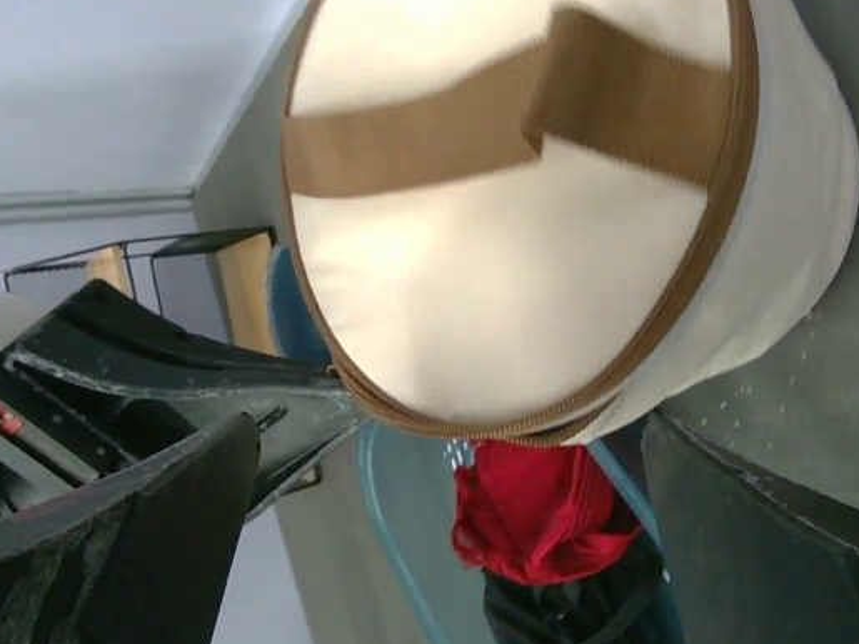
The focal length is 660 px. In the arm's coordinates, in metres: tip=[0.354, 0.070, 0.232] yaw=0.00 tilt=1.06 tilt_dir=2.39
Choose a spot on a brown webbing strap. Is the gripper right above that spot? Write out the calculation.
Brown webbing strap: at (594, 89)
Where the gripper would land: (551, 398)
Gap right in the image ≈ 0.004 m
Gap up in the image ≈ 0.076 m
Image right, in the arm's axes = (cos(yaw), sin(yaw)) = (cos(0.00), sin(0.00)) = (1.000, 0.000)
Image up, in the arm's axes = (-sin(yaw), cos(yaw)) = (0.000, 1.000)
Move = gap right * image right + gap up * image up = 0.004 * (1.000, 0.000) + 0.076 * (0.000, 1.000) = (0.004, 0.076) m
Goal = tip + move = (0.354, 0.070) + (0.004, 0.076) = (0.358, 0.146) m
Length of the move = sqrt(0.004^2 + 0.076^2) = 0.076 m
Lined up (within 0.02 m)? 0.076 >= 0.02, so no
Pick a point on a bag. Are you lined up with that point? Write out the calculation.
Bag: at (497, 186)
Where the gripper would land: (551, 398)
Gap right in the image ≈ -0.026 m
Gap up in the image ≈ 0.053 m
Image right, in the arm's axes = (cos(yaw), sin(yaw)) = (cos(0.00), sin(0.00)) = (1.000, 0.000)
Image up, in the arm's axes = (-sin(yaw), cos(yaw)) = (0.000, 1.000)
Move = gap right * image right + gap up * image up = -0.026 * (1.000, 0.000) + 0.053 * (0.000, 1.000) = (-0.026, 0.053) m
Goal = tip + move = (0.354, 0.070) + (-0.026, 0.053) = (0.328, 0.123) m
Length of the move = sqrt((-0.026)^2 + 0.053^2) = 0.059 m
Lined up (within 0.02 m)? 0.059 >= 0.02, so no
